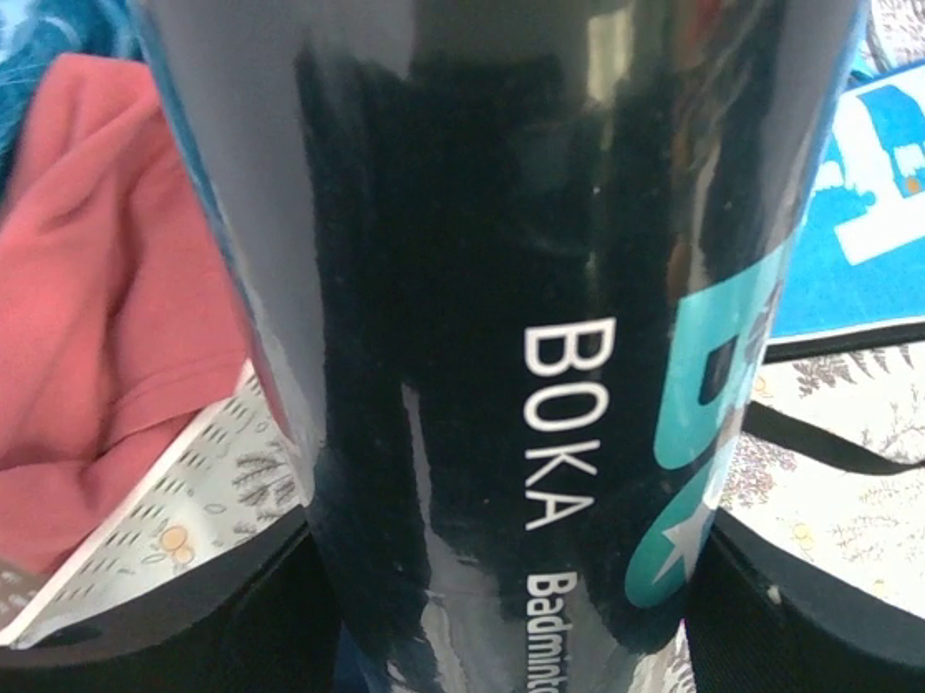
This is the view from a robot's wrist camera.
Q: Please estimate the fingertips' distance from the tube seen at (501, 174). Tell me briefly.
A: From the fingertips, the distance to the tube seen at (501, 174) comes to 10.6 cm.
